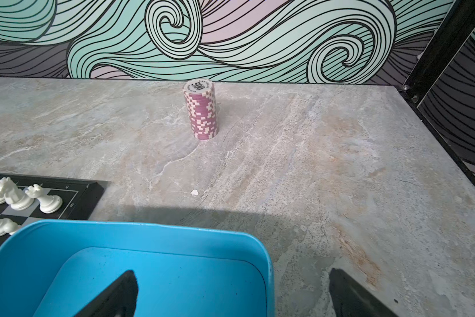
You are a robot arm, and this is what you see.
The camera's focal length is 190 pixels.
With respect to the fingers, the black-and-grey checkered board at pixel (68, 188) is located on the left.
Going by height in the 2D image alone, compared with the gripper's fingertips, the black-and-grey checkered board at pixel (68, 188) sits higher.
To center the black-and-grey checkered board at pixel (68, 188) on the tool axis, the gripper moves 17.9 cm left and 2.6 cm down.
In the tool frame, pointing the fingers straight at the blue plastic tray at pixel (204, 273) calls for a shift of 2.3 cm left and 6.4 cm down.
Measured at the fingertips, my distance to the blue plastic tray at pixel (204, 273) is 8.5 cm.
